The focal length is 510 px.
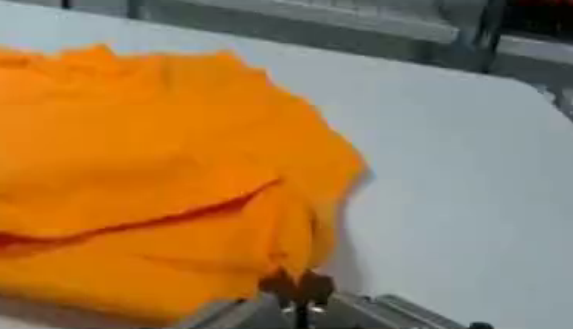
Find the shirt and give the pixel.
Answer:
[45, 145]

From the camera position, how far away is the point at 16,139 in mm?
355

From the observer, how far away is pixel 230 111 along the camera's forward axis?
0.443 meters

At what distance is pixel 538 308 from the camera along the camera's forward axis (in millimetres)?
276

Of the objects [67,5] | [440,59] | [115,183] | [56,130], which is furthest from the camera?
[440,59]

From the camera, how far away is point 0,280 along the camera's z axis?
9.19 inches

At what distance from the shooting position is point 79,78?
467 millimetres

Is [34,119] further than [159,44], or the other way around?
[159,44]

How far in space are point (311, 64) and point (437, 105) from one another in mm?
157

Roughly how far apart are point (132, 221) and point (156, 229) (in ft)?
0.053

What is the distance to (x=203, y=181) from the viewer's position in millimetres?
330

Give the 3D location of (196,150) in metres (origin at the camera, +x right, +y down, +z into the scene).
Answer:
(-0.065, -0.010, 0.371)

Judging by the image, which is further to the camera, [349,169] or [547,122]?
[547,122]

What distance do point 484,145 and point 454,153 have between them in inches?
1.67

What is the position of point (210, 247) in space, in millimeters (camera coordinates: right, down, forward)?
(-41, 45, 277)

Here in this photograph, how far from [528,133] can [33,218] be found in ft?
1.476

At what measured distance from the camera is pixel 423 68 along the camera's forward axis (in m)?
0.653

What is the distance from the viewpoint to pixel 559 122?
1.812 ft
